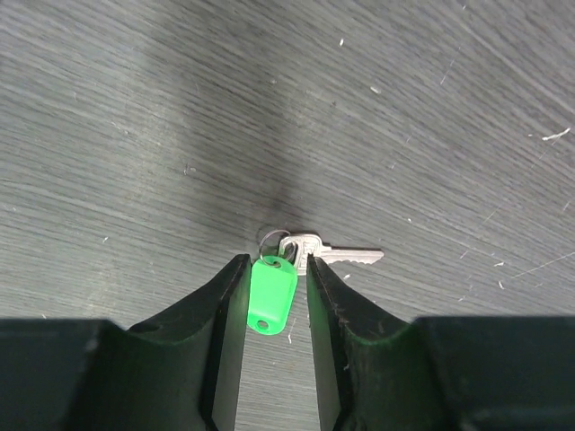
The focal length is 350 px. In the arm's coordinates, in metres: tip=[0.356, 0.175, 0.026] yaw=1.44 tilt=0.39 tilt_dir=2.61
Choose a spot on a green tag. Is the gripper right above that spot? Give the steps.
Green tag: pixel (274, 283)
Where the gripper would land: (273, 244)
Gap right in the picture ≈ -0.001 m
Gap up in the picture ≈ -0.017 m
Picture right, in the arm's axes = (cos(yaw), sin(yaw)) = (cos(1.44), sin(1.44)) = (0.130, 0.991)
Picture up, in the arm's axes = (-sin(yaw), cos(yaw)) = (-0.991, 0.130)
Move = gap right * picture right + gap up * picture up = -0.001 * (0.130, 0.991) + (-0.017) * (-0.991, 0.130) = (0.017, -0.003) m
Target = tip + move = (0.356, 0.175) + (0.017, -0.003) = (0.373, 0.172) m
Length of the move = sqrt(0.017^2 + (-0.003)^2) = 0.017 m
Lined up (within 0.02 m)? 0.017 < 0.02, so yes
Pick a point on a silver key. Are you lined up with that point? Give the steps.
Silver key: pixel (308, 242)
Where the gripper would land: (273, 244)
Gap right in the picture ≈ 0.016 m
Gap up in the picture ≈ 0.000 m
Picture right, in the arm's axes = (cos(yaw), sin(yaw)) = (cos(1.44), sin(1.44)) = (0.130, 0.991)
Picture up, in the arm's axes = (-sin(yaw), cos(yaw)) = (-0.991, 0.130)
Move = gap right * picture right + gap up * picture up = 0.016 * (0.130, 0.991) + 0.000 * (-0.991, 0.130) = (0.002, 0.016) m
Target = tip + move = (0.356, 0.175) + (0.002, 0.016) = (0.358, 0.191) m
Length of the move = sqrt(0.002^2 + 0.016^2) = 0.016 m
Lined up (within 0.02 m)? 0.016 < 0.02, so yes
